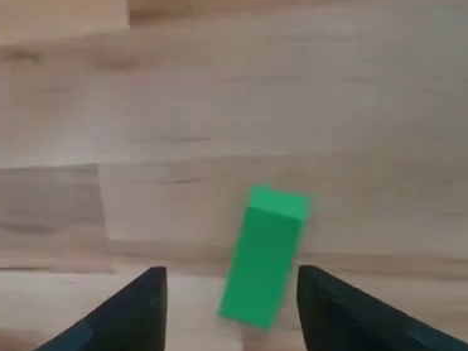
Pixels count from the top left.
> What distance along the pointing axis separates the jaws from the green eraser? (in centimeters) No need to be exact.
Approx. 3 cm.
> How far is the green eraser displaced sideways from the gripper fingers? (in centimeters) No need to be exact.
1 cm right.
